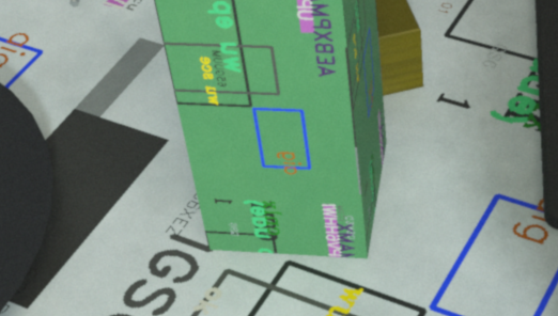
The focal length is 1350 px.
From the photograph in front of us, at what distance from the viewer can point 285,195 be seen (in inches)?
22.86

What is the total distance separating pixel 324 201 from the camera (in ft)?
1.899

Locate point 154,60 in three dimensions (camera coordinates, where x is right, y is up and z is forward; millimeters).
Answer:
(-65, 51, 715)

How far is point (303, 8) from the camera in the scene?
0.504 meters

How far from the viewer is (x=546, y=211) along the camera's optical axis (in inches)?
23.55

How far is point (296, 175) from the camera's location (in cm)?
57.0

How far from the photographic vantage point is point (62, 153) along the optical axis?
672 mm

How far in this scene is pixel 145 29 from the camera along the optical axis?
0.734 metres

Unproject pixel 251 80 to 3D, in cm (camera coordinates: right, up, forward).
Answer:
(-1.1, 3.1, 53.5)

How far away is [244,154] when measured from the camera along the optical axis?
566 mm

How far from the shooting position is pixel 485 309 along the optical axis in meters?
0.575

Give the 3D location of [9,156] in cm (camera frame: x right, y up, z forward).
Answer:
(-12.9, 0.1, 65.3)
